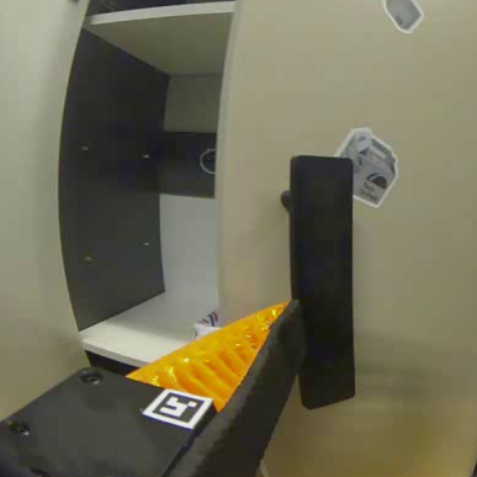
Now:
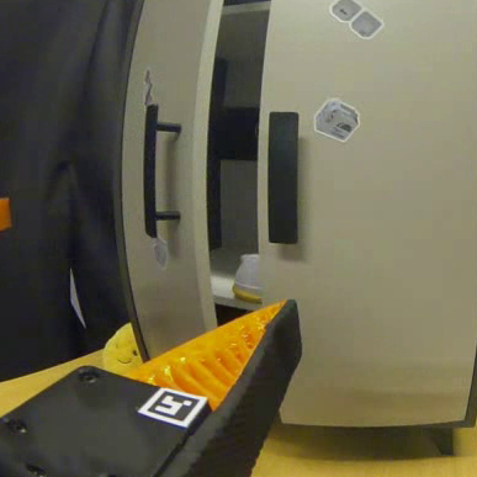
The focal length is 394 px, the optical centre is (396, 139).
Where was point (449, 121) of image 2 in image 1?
[474, 167]
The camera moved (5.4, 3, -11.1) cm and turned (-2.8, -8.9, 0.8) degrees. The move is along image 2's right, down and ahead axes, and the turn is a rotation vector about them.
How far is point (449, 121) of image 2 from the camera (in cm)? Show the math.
In image 1: (474, 167)
Lens distortion: small
Corrected for the turn = (474, 167) rotated by (2.8, 8.9, -0.8) degrees = (540, 147)
Parallax in x = 540 − 449 = 91 px
Pixels from centre = 540 − 396 = 144 px
Depth = (focal length × move right − pixels from centre × move ahead) / parallax = (394 × 5.4 − 144 × (-11.1)) / 91 = (2127.6 − (-1598.4)) / 91 = 3726 / 91 = 40.9 cm
